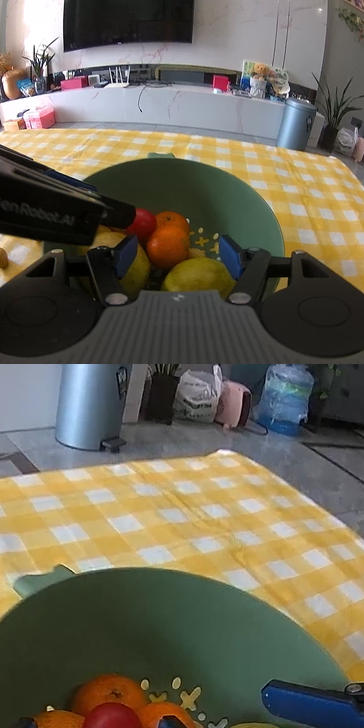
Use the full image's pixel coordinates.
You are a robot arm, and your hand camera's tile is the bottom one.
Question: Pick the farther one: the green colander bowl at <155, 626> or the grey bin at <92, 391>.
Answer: The grey bin

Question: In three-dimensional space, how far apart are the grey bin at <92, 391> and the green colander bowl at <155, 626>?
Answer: 1386 millimetres

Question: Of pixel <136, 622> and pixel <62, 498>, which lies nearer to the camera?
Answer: Pixel <136, 622>

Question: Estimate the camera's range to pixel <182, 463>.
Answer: 621 millimetres

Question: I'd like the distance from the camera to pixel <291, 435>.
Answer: 2528 millimetres

